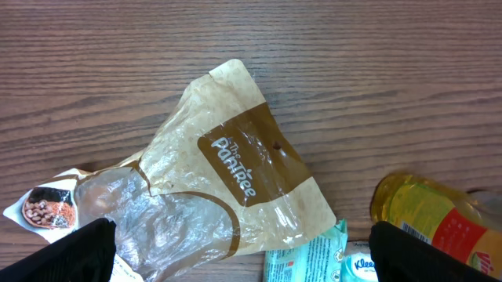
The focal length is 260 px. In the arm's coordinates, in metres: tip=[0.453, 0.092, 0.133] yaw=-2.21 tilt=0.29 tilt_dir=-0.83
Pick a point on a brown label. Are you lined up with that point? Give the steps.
Brown label: pixel (249, 153)
Spot straight below the gripper: (241, 167)
Gap right in the picture ≈ 0.006 m
Gap up in the picture ≈ 0.011 m
Picture right, in the arm's axes = (cos(yaw), sin(yaw)) = (cos(-2.21), sin(-2.21)) = (-0.597, -0.803)
Picture up, in the arm's axes = (-sin(yaw), cos(yaw)) = (0.803, -0.597)
Move = gap right × picture right + gap up × picture up = 0.006 × (-0.597, -0.803) + 0.011 × (0.803, -0.597) = (0.005, -0.011) m
Target = tip + move = (0.453, 0.092) + (0.005, -0.011) = (0.458, 0.081) m
Distance to move = √(0.005² + (-0.011)²) = 0.012 m
Lined up (within 0.02 m)? 0.012 < 0.02, so yes
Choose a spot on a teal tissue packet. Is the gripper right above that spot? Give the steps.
Teal tissue packet: pixel (306, 263)
Spot straight below the gripper: (241, 167)
Gap right in the picture ≈ 0.056 m
Gap up in the picture ≈ -0.089 m
Picture right, in the arm's axes = (cos(yaw), sin(yaw)) = (cos(-2.21), sin(-2.21)) = (-0.597, -0.803)
Picture up, in the arm's axes = (-sin(yaw), cos(yaw)) = (0.803, -0.597)
Move = gap right × picture right + gap up × picture up = 0.056 × (-0.597, -0.803) + (-0.089) × (0.803, -0.597) = (-0.105, 0.008) m
Target = tip + move = (0.453, 0.092) + (-0.105, 0.008) = (0.348, 0.100) m
Distance to move = √((-0.105)² + 0.008²) = 0.105 m
Lined up (within 0.02 m)? 0.105 ≥ 0.02, so no
